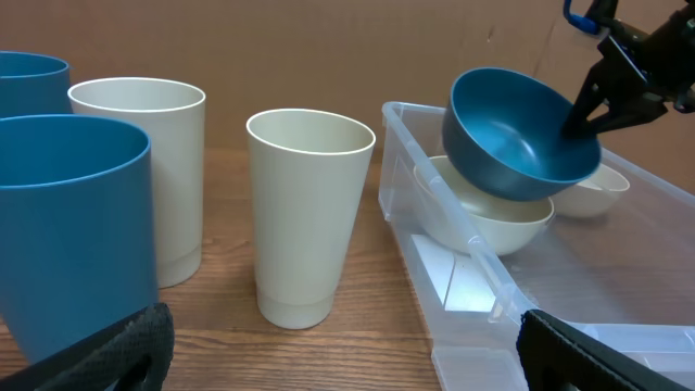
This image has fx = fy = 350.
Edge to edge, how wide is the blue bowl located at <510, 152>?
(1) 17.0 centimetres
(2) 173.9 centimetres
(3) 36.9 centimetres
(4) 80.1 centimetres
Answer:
(1)
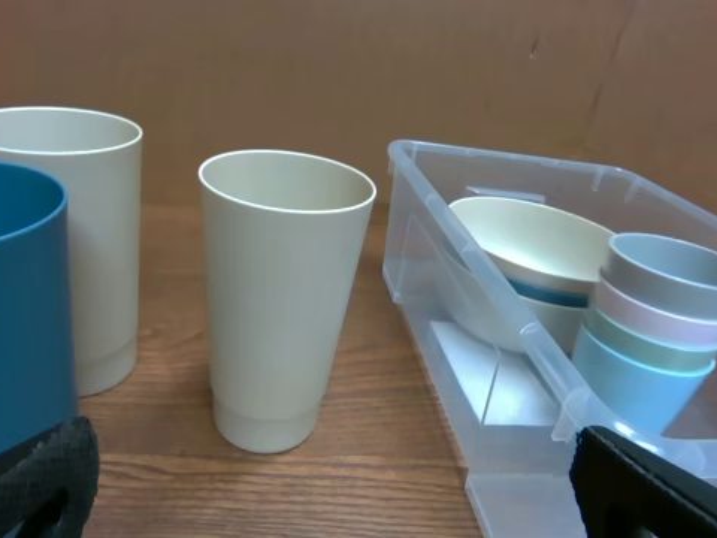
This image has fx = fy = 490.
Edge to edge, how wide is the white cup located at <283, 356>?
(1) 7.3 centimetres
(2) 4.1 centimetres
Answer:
(1)
